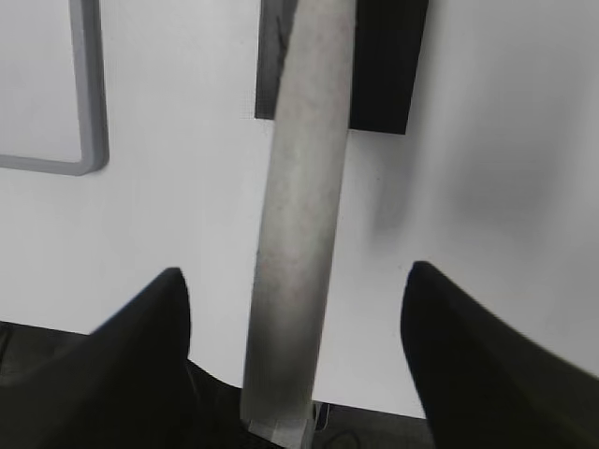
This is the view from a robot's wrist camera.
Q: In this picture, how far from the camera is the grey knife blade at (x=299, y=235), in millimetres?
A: 106 millimetres.
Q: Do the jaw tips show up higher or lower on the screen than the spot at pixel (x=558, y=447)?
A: In the shot, the jaw tips appear higher than the spot at pixel (x=558, y=447).
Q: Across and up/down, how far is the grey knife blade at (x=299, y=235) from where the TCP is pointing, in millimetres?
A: Right: 1 millimetre; up: 24 millimetres.
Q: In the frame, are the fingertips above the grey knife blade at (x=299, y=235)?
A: No.
